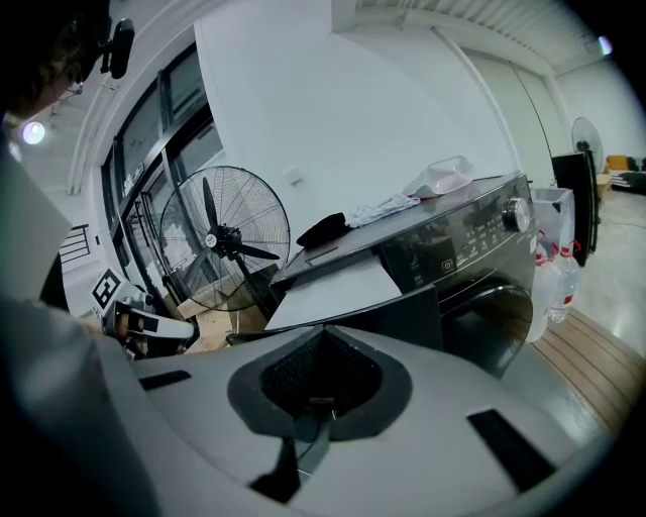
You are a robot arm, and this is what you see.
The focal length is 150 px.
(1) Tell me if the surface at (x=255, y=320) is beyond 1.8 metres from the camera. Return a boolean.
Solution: False
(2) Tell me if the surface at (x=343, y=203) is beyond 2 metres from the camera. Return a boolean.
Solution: False
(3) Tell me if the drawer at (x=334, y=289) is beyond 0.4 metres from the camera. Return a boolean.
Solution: False
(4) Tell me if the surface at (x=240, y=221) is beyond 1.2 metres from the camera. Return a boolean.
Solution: False
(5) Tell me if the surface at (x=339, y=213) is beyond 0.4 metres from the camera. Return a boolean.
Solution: True
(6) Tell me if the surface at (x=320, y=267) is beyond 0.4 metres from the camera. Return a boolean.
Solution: False
